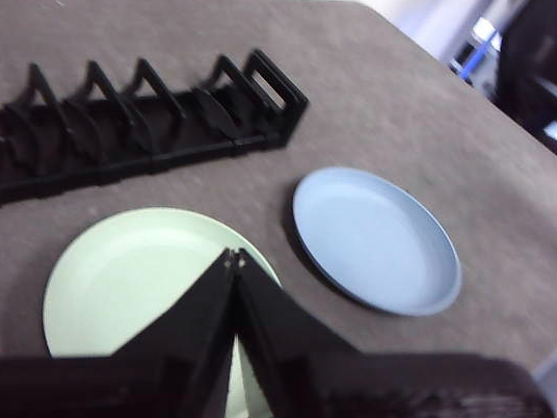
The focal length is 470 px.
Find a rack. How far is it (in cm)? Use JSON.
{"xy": [97, 133], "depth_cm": 48.8}
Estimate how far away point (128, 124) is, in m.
0.45
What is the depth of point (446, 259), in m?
0.55
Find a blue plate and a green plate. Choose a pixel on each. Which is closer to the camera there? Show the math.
Blue plate: at (376, 237), depth ≈ 55.2 cm
Green plate: at (133, 278), depth ≈ 41.1 cm
Depths: 41.1 < 55.2
Answer: green plate
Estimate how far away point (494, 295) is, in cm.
54.6
